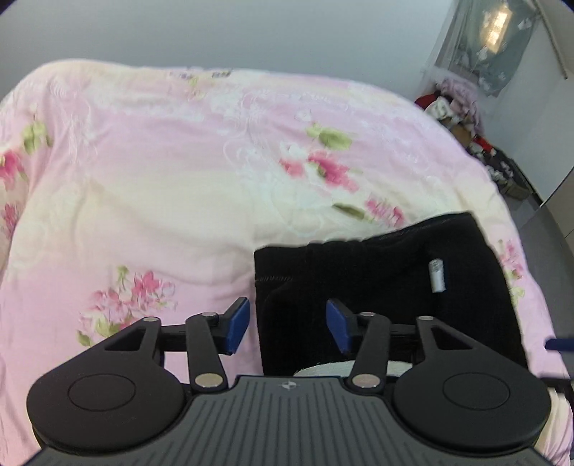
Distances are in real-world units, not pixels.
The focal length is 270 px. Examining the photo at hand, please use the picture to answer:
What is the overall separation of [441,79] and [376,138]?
1.69 metres

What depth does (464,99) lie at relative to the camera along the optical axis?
4.196ft

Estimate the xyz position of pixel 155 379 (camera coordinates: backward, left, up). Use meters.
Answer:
(-0.057, 0.034, -0.036)

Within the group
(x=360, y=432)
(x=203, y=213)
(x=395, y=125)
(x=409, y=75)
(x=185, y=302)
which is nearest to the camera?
(x=360, y=432)

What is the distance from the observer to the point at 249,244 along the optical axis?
289 mm

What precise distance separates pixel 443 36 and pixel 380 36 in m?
0.51

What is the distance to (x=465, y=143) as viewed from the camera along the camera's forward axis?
1.52 m

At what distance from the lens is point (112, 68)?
411 mm

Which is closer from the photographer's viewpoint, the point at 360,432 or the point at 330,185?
the point at 360,432

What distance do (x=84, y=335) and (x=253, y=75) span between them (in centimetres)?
59.2

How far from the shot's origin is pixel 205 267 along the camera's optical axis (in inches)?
10.56

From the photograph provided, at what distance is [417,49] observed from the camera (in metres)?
1.28

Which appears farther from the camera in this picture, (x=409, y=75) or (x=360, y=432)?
(x=409, y=75)

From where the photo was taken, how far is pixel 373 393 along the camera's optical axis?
5.7cm

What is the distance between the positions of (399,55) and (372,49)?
7.89 inches

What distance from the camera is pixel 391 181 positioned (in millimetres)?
392

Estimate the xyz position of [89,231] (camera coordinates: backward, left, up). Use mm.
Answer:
(-257, 233, 9)

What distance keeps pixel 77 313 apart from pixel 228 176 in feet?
0.81

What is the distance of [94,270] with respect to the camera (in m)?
0.24

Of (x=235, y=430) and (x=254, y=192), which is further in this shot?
(x=254, y=192)

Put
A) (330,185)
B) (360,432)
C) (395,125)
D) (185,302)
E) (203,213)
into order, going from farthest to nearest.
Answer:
(395,125), (330,185), (203,213), (185,302), (360,432)

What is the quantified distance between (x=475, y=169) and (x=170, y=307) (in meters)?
0.59

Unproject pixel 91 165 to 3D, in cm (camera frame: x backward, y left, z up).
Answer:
(-30.9, 28.7, 10.8)
